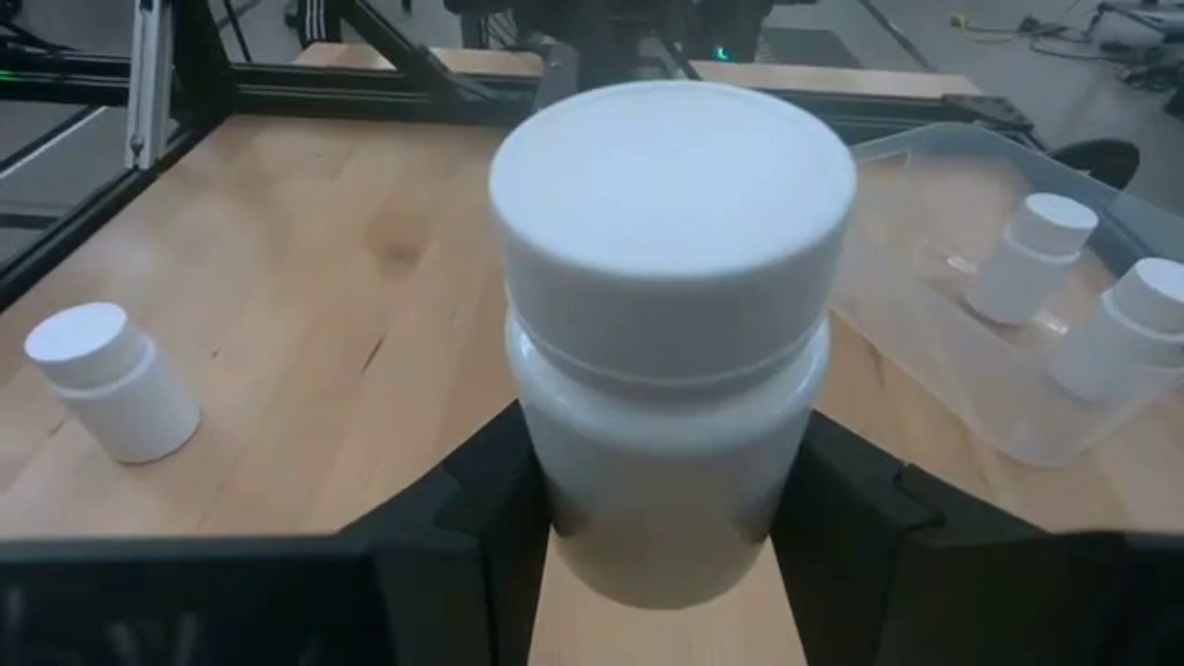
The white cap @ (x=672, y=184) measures 3.1 centimeters across.
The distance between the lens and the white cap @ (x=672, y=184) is 6.0 centimeters.
